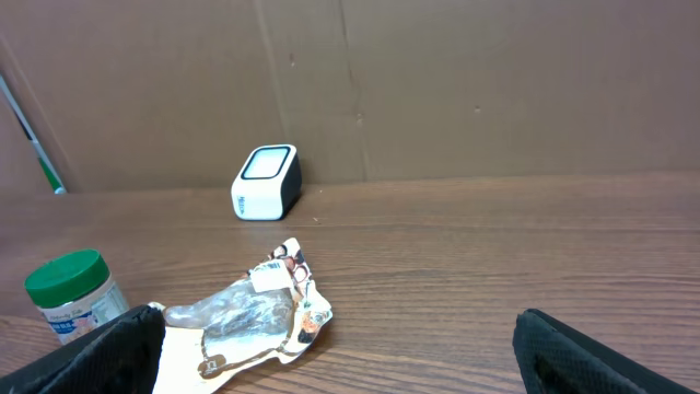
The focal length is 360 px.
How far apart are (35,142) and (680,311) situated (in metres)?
1.220

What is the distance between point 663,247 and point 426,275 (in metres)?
0.250

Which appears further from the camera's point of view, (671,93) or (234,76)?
(234,76)

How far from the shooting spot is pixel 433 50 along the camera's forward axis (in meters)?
0.532

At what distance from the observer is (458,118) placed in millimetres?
565

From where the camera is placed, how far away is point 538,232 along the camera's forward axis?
43.0cm

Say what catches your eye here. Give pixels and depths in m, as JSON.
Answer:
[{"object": "back wall", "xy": [493, 89], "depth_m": 0.531}]

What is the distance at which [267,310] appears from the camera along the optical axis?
0.340 meters

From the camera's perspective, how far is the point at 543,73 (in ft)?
1.658

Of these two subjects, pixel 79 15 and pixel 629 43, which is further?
pixel 79 15

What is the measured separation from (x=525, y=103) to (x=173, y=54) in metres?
0.617

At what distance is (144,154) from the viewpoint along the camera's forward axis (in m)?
0.786

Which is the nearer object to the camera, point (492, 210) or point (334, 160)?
point (492, 210)

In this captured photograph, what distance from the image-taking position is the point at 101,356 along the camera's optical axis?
7.2 cm

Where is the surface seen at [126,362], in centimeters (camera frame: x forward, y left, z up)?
(8.0, 5.0, -3.8)

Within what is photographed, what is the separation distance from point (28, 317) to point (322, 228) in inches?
15.03

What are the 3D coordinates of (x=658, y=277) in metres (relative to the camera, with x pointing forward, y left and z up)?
(0.335, -0.298, -0.078)

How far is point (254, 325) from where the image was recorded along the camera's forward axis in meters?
0.332
